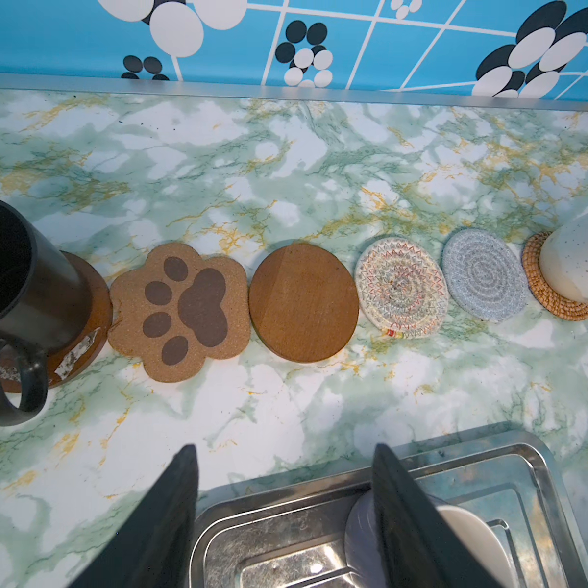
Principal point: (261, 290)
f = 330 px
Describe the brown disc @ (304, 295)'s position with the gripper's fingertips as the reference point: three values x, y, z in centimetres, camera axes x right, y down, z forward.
(2.5, -3.3, 22.6)

